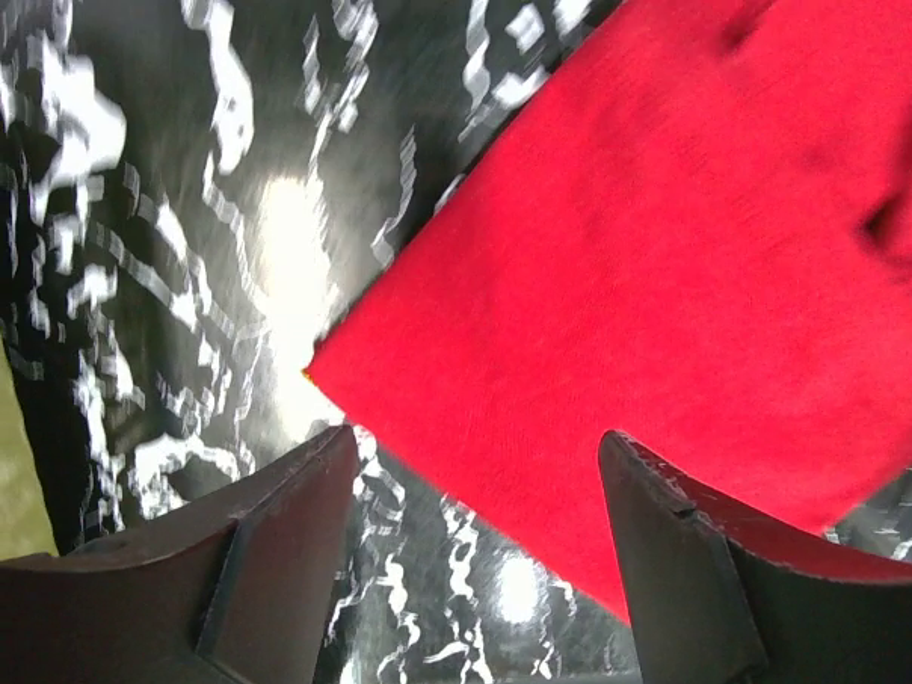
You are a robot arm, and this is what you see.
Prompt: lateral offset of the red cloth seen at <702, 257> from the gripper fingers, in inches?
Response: 3.5 inches right

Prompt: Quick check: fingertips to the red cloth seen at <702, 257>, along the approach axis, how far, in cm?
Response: 10.6 centimetres

